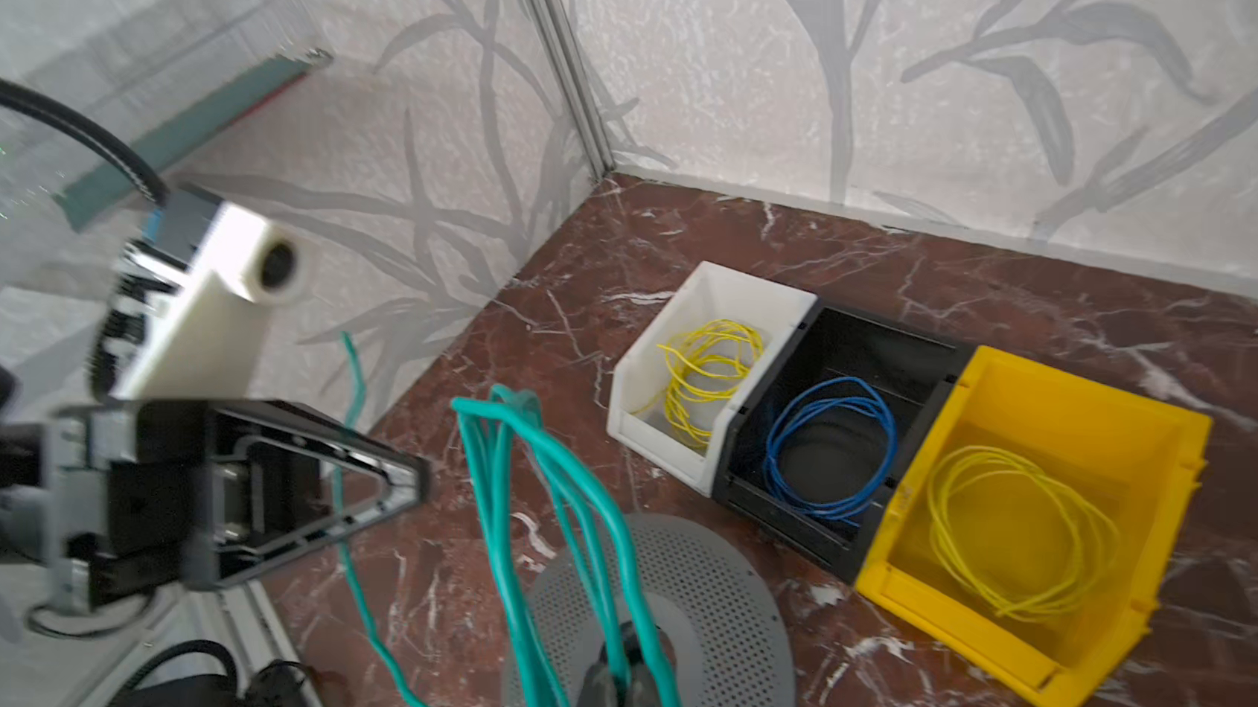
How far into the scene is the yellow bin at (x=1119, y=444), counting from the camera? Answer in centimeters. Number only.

32.9

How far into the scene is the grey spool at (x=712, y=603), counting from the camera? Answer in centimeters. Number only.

33.9

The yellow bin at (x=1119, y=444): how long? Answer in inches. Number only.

7.3

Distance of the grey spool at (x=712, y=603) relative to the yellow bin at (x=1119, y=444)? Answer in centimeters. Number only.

28.3

